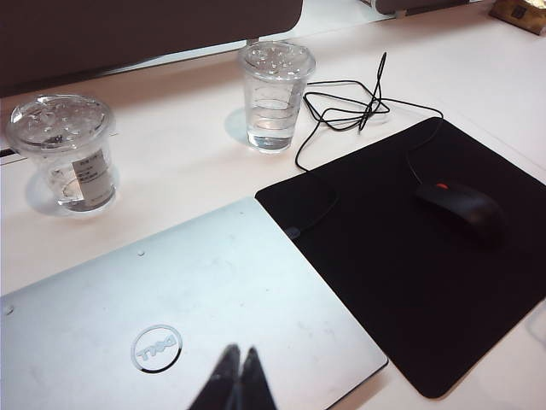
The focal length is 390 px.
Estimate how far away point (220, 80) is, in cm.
66.0
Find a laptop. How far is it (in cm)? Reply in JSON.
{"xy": [130, 329], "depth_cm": 33.3}
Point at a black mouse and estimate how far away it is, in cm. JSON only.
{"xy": [482, 213], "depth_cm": 44.8}
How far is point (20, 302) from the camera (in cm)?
33.9
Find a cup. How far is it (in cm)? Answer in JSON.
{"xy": [277, 67], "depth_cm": 46.2}
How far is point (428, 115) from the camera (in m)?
0.644
